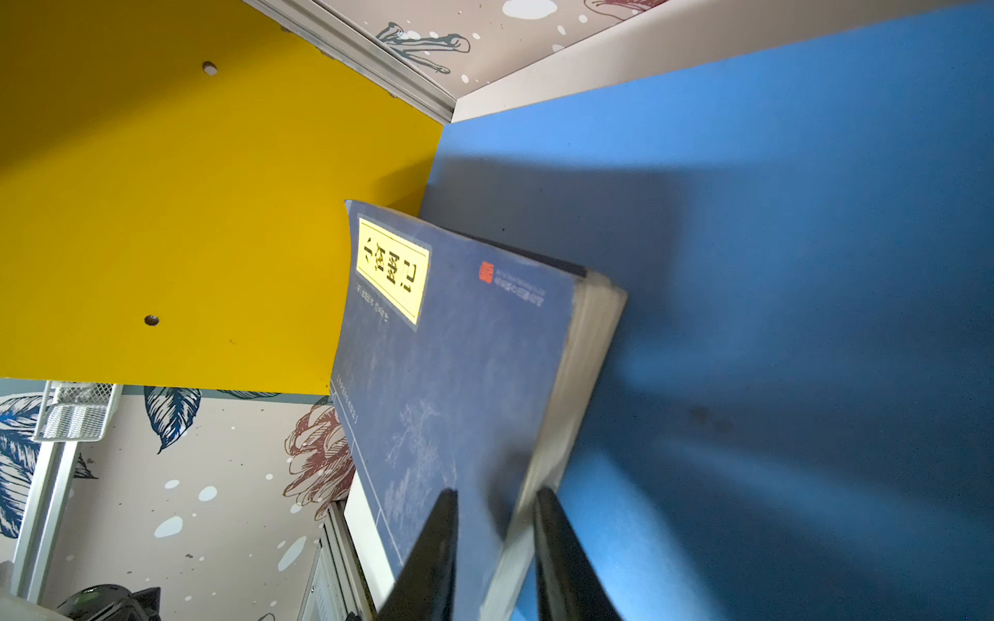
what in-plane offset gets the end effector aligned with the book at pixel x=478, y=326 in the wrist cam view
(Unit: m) left by 0.004, up by 0.029
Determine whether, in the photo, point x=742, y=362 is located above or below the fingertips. above
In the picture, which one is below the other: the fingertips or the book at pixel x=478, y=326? the fingertips
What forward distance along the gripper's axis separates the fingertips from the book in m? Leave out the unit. 0.040
